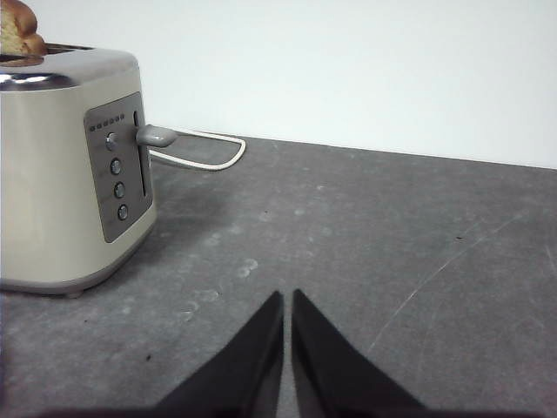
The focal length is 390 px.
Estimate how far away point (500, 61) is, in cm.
62.6
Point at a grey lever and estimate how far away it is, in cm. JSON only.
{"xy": [155, 137], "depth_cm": 33.8}
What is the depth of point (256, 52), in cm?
68.9
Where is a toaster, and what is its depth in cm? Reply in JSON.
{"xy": [61, 175], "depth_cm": 27.8}
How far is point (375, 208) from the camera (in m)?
0.516
